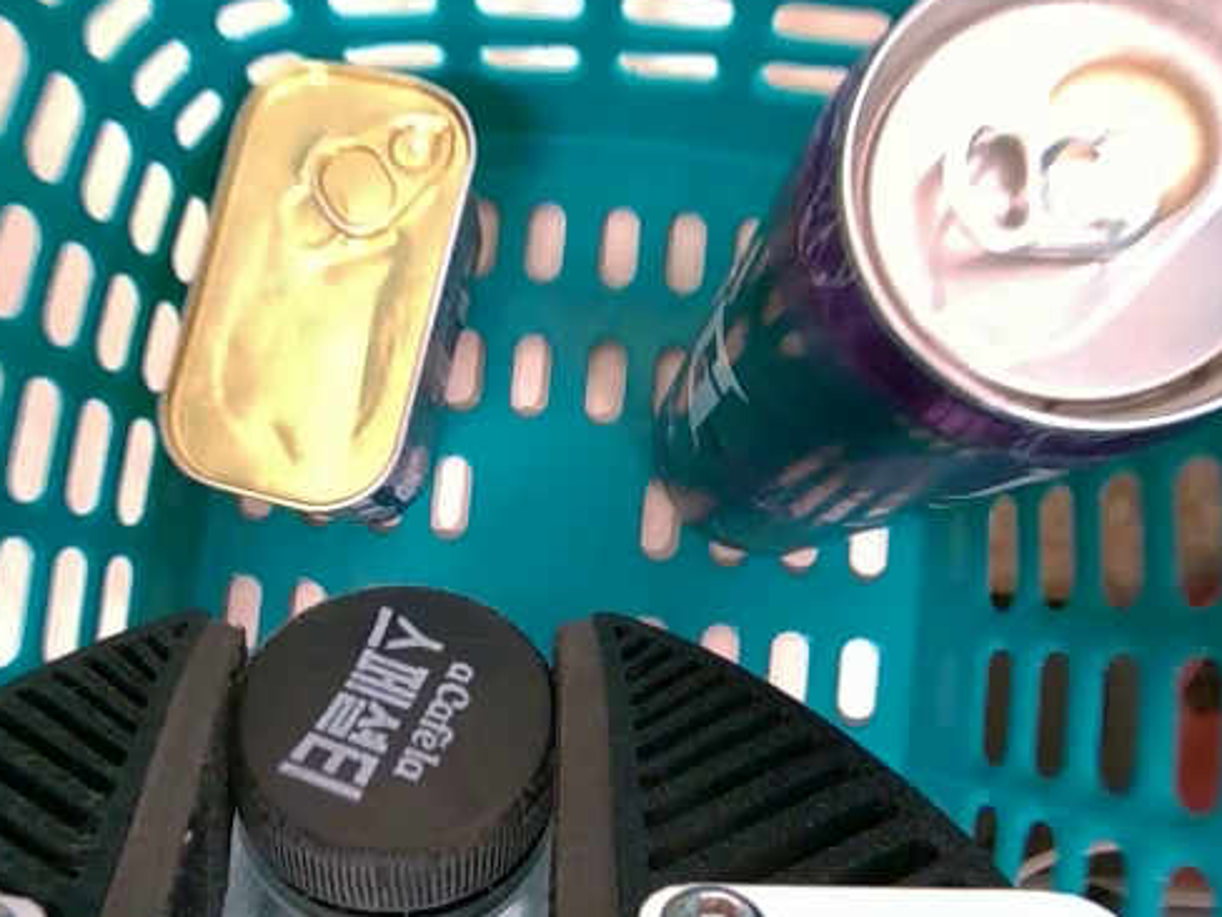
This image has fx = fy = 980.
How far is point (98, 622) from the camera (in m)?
0.225
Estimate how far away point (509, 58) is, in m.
0.240
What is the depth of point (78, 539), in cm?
21.5
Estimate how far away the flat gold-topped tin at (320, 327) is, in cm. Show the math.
Actual size ≈ 10.3 cm
Edges: (275, 505), (385, 73)
Size in pixels = √((385 - 275)² + (505 - 73)²) = 446 px
Distance from the camera = focal length × actual size / size in pixels = 980 × 10.3 / 446 = 22.6 cm
